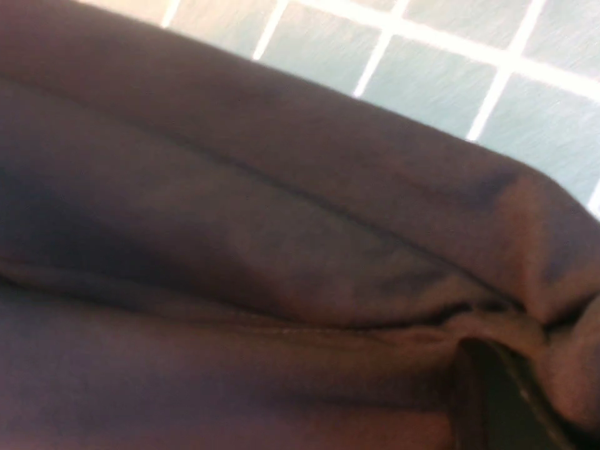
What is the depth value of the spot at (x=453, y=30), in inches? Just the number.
8.7
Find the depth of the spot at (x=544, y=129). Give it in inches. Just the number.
8.1
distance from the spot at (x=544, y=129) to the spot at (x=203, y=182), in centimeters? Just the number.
12.4
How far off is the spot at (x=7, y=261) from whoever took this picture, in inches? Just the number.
8.1
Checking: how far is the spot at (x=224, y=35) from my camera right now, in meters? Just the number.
0.254
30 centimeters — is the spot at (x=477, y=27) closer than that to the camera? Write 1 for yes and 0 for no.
1
